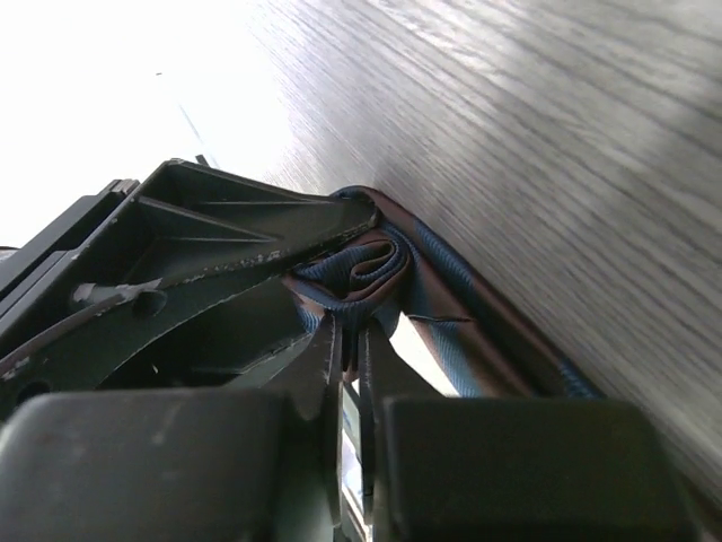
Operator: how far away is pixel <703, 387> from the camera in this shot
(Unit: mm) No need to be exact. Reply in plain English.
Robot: Somewhere near 76 mm.
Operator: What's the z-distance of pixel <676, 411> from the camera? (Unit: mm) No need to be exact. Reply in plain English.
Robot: Looks like 83 mm.
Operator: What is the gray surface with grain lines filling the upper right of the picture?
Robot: A wood-grain tabletop or floor
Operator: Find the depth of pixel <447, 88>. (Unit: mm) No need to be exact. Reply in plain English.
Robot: Close to 103 mm.
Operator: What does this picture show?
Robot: A black gripper is pinching a blue and brown striped strip of fabric, which looks like a tie, above a gray wood-grain surface.
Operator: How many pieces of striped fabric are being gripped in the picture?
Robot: There is one piece of striped fabric being gripped.
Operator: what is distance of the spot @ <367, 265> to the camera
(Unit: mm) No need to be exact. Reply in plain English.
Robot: Approximately 142 mm.
